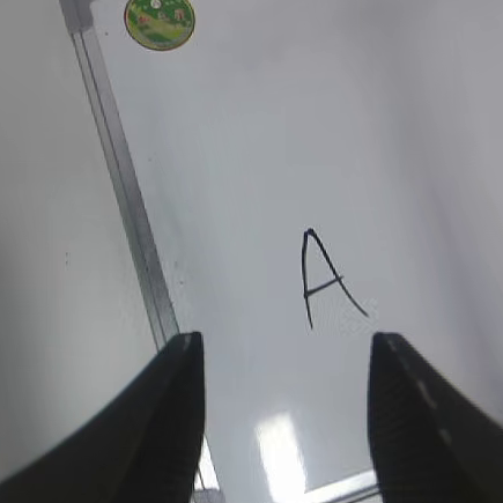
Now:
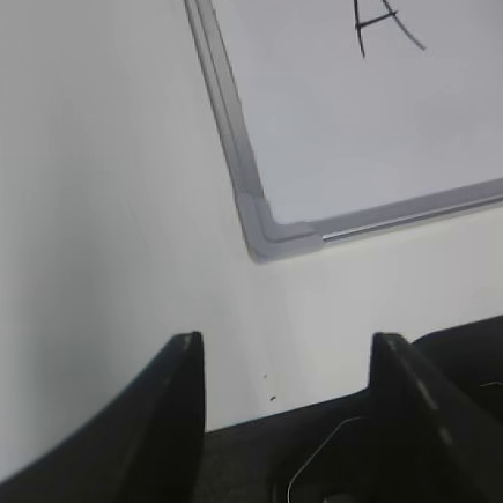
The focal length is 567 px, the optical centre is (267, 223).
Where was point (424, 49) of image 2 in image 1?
[368, 316]
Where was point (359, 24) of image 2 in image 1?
[306, 292]
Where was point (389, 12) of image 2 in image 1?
[335, 277]
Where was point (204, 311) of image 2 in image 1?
out of view
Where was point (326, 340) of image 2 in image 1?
out of view
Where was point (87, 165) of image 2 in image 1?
hidden
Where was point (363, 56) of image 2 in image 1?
[311, 326]
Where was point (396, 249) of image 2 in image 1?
out of view
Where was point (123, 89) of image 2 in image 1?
[74, 374]
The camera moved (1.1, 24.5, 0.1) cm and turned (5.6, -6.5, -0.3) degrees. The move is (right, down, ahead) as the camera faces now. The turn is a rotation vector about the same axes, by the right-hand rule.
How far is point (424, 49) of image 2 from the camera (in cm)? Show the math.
Same point in image 1: (368, 316)
Lens distortion: small
With the camera's turn undone = (368, 316) rotated by (-5.6, 6.5, 0.3) degrees = (438, 378)
Shift in y = 378 - 49 = 329 px
Pixels from centre = 378 - 223 = 155 px
Depth = (focal length * move down - pixels from centre * move ahead) / shift = (567 * 24.5 - 155 * 0.1) / 329 = (13891.5 - 15.5) / 329 = 13876 / 329 = 42.2 cm
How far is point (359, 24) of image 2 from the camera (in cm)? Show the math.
Same point in image 1: (306, 292)
Lens distortion: small
With the camera's turn undone = (306, 292) rotated by (-5.6, 6.5, 0.3) degrees = (372, 351)
Shift in y = 351 - 24 = 327 px
Pixels from centre = 351 - 223 = 128 px
Depth = (focal length * move down - pixels from centre * move ahead) / shift = (567 * 24.5 - 128 * 0.1) / 327 = (13891.5 - 12.8) / 327 = 13878.7 / 327 = 42.4 cm
